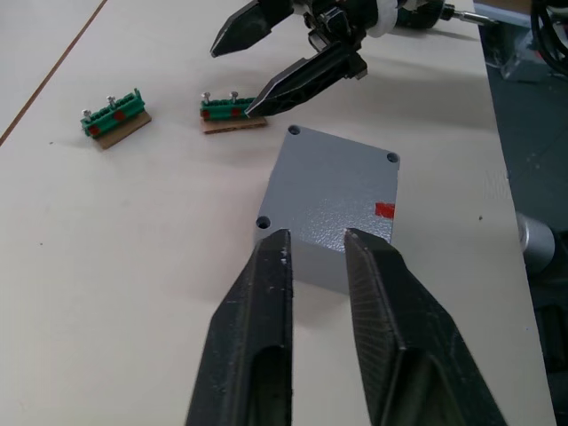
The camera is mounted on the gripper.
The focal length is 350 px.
**Question:** Who's farther from the camera here, the spot at (388, 286) or the spot at (66, 146)?
**Answer:** the spot at (66, 146)

**Question:** Does the camera see the spot at (275, 301) from a shorter distance than the spot at (287, 211)? Answer yes or no.
**Answer:** yes

**Question:** Tell me the distance from the viewpoint to the spot at (120, 218).
**Answer:** 23.2 centimetres

**Question:** So how far away from us is the spot at (220, 45) in this picture?
**Answer:** 26.4 centimetres

**Question:** Can you tell how far the spot at (204, 353) is from the camera?
**Answer:** 6.1 centimetres

